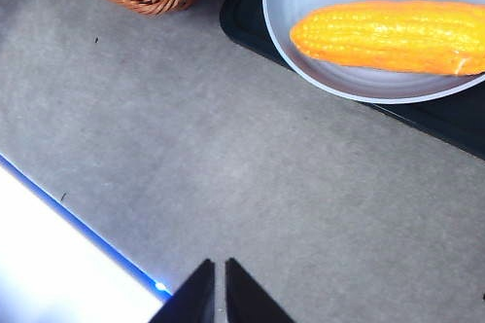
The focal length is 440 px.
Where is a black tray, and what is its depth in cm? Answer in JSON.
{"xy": [478, 119], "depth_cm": 29.3}
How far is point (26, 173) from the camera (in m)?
0.44
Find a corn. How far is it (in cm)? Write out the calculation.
Position in the image: (425, 36)
Edges: (398, 70), (402, 1)
Apparent size = sqrt((402 - 398)^2 + (70 - 1)^2) = 69 px
Physical size ≈ 4.5 cm
Distance = focal length * physical size / apparent size = 440 * 4.5 / 69 = 28.7 cm
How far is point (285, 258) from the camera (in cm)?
32.6
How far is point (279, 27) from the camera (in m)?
0.34
